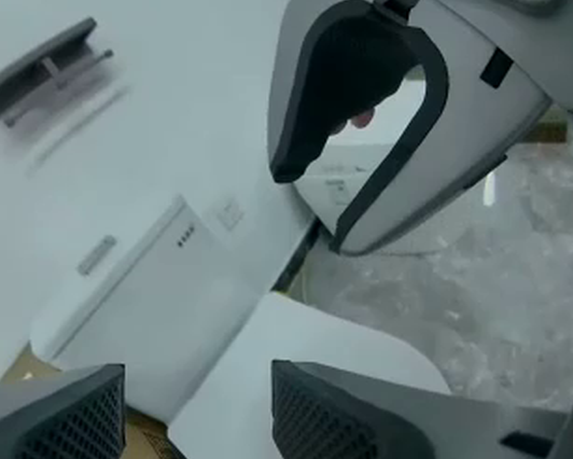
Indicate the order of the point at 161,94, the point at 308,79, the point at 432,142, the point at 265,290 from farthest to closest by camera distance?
the point at 265,290
the point at 161,94
the point at 308,79
the point at 432,142

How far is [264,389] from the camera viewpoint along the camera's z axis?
474mm

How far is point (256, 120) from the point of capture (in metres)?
0.955

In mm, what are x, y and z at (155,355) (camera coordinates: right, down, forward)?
(-226, 235, 450)

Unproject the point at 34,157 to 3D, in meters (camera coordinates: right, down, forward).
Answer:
(-0.525, -0.159, 0.434)

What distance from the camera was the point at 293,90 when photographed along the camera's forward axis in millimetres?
124

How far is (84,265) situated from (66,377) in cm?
42.7

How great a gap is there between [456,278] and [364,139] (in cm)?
55.7

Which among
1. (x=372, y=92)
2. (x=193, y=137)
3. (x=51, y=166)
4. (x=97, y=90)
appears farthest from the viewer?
(x=193, y=137)

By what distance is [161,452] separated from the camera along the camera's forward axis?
402 mm

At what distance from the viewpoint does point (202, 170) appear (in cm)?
79.7

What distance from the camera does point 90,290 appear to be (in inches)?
14.09

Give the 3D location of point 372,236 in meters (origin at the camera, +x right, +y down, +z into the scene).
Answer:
(0.032, 0.002, 0.109)

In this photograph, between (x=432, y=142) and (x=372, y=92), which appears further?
(x=372, y=92)

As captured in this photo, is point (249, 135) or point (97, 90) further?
point (249, 135)

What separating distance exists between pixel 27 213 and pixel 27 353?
0.320 meters

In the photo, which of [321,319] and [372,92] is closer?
[372,92]

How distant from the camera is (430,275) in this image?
3.243 ft

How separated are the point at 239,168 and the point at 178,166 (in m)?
0.235

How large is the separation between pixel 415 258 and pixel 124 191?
3.277ft

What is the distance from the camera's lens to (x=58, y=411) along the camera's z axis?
40mm

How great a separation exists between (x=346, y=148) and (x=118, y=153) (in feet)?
2.040

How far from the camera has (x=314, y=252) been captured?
1.269 m
